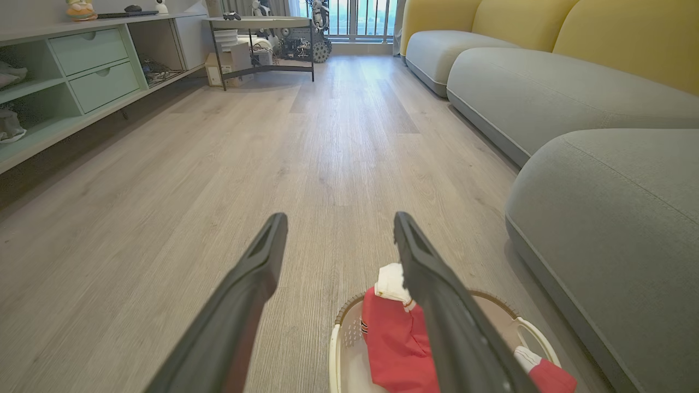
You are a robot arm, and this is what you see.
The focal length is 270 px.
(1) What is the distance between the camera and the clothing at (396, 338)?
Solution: 418 mm.
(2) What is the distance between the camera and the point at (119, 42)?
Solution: 1187 mm.
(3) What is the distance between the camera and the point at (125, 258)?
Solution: 698 mm.
